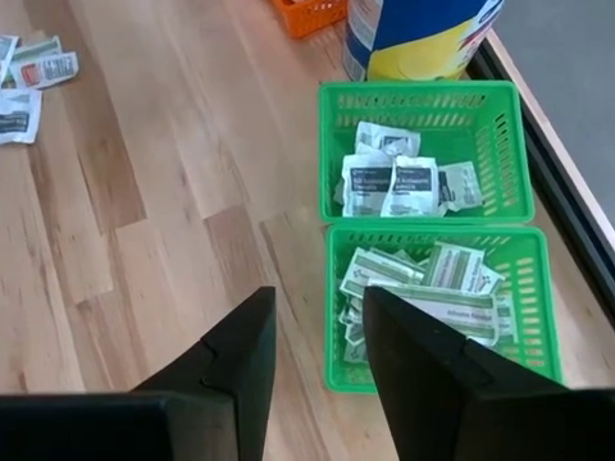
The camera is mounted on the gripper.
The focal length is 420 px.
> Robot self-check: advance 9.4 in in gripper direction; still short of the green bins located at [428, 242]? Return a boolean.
False
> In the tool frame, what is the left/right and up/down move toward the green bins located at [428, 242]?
3.7 in to the right; 2.4 in down.
